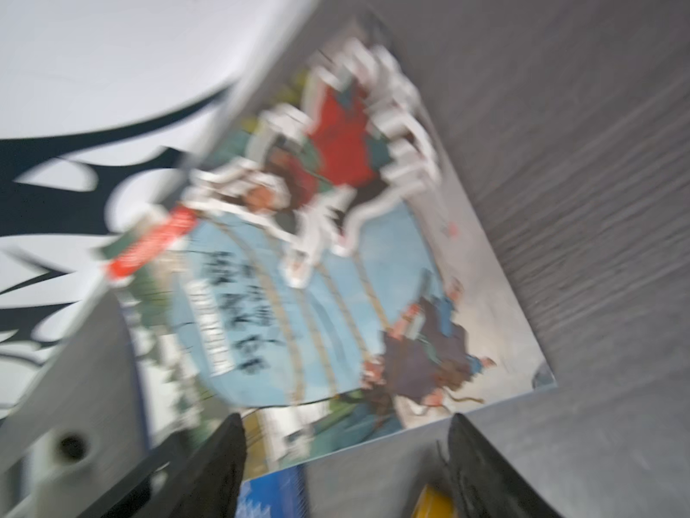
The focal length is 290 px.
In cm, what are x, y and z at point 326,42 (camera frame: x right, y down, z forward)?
(-1.1, -11.6, 16.7)

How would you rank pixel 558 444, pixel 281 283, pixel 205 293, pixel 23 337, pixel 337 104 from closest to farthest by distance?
pixel 558 444 < pixel 337 104 < pixel 281 283 < pixel 205 293 < pixel 23 337

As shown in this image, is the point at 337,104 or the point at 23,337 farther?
the point at 23,337

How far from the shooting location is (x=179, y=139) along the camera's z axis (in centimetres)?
23.5

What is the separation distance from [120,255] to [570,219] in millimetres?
330

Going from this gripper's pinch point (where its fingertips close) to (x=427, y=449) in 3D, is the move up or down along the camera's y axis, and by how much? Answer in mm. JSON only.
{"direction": "down", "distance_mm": 41}

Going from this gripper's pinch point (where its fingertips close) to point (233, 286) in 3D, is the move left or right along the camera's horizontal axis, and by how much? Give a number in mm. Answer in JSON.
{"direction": "left", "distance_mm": 79}

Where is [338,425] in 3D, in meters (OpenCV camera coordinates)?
(-0.004, 0.092, 0.171)

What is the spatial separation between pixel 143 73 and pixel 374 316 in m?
0.205

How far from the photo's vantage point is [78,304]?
35.3 centimetres

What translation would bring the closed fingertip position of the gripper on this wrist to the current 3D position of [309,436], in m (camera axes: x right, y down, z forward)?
(-0.022, 0.052, 0.087)

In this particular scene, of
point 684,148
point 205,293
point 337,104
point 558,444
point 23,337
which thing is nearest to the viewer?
point 684,148

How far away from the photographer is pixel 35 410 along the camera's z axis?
0.395 m

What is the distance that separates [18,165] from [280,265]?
0.619 ft

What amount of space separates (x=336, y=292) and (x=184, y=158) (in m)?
0.181

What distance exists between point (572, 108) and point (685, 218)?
5.4 cm

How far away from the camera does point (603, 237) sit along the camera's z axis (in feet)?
0.371

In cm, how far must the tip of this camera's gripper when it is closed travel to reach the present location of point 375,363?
6.8

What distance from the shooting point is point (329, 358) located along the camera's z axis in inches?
6.77

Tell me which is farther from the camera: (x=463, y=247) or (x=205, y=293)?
(x=205, y=293)

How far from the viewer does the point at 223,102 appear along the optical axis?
0.715 feet

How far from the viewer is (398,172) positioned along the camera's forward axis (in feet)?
0.491

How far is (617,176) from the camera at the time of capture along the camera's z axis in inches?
4.35

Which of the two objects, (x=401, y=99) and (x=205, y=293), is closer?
(x=401, y=99)

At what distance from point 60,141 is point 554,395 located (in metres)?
0.318

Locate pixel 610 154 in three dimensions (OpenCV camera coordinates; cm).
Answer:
(10.3, -3.8, 11.1)

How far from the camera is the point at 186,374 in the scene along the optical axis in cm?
23.1
